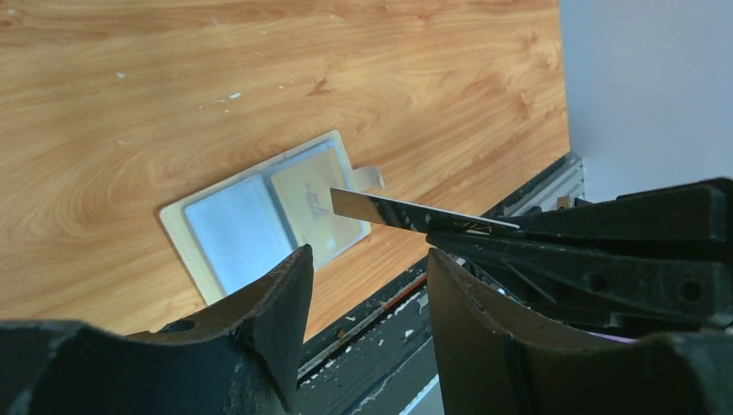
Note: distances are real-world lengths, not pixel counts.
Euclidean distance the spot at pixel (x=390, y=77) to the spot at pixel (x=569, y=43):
454 millimetres.
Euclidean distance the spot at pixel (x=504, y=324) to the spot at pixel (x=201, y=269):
235 millimetres.
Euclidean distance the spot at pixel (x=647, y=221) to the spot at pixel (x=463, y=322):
116 millimetres.
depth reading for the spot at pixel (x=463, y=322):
92 millimetres.
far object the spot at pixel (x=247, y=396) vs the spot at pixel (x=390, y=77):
The spot at pixel (x=390, y=77).
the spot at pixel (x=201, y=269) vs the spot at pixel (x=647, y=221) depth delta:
104 millimetres.
